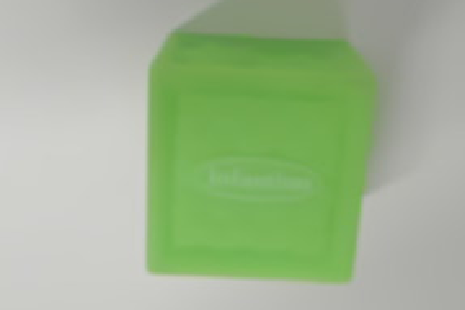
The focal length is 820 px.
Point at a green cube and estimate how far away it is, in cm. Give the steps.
Position in the image: (260, 87)
Edges: (151, 128), (371, 132)
Span in pixels = √((371 - 151)² + (132 - 128)²) = 220 px
Real span ≈ 5.1 cm
Depth = focal length · real span / span in pixels = 820 · 5.1 / 220 = 19.0 cm
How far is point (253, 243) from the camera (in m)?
0.197
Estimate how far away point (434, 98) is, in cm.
24.8
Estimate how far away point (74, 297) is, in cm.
26.9
